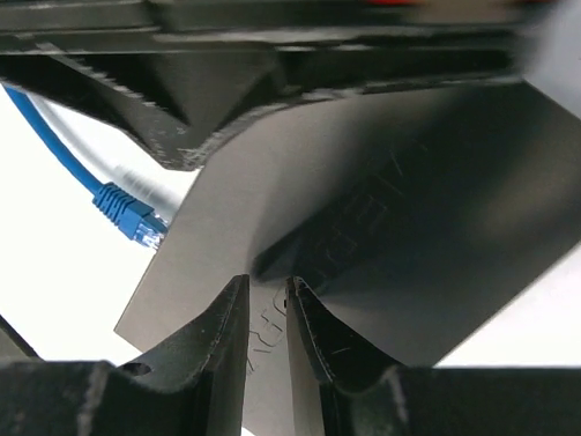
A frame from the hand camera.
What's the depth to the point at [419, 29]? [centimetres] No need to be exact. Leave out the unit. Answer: 6
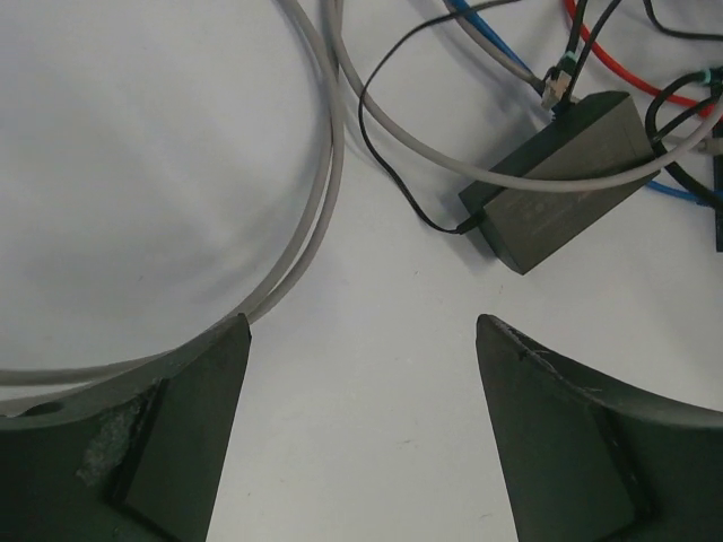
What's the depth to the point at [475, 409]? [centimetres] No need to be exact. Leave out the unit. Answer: 30
